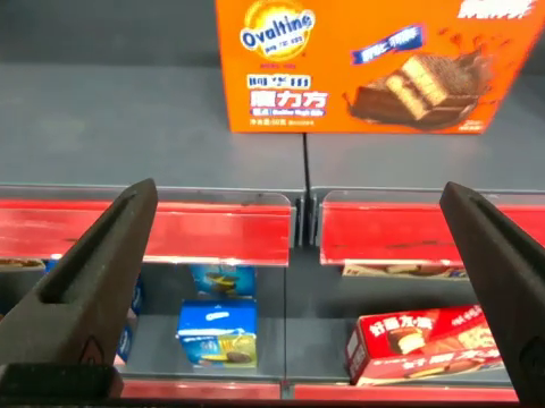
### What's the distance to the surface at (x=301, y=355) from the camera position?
57.4 centimeters

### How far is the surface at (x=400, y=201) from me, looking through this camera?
22.5 centimeters

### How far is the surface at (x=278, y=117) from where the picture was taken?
25.2 centimeters

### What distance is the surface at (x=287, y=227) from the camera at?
23.0 centimeters

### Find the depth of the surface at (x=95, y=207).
22.6 centimeters

